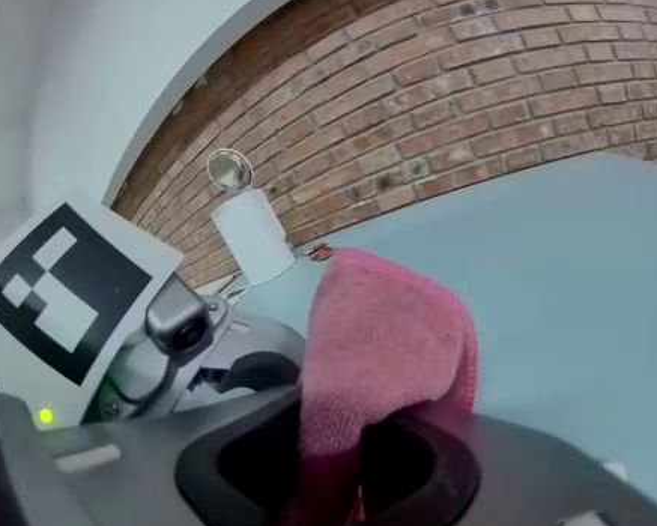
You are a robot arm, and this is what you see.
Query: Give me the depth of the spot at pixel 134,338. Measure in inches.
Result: 2.9 in
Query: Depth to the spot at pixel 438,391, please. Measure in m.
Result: 0.077 m
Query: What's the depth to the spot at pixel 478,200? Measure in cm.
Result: 41.3 cm
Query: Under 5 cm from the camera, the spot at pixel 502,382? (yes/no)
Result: no
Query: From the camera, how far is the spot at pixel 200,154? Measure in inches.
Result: 28.8 in
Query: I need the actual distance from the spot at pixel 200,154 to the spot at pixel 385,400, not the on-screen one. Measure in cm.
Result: 93.4 cm
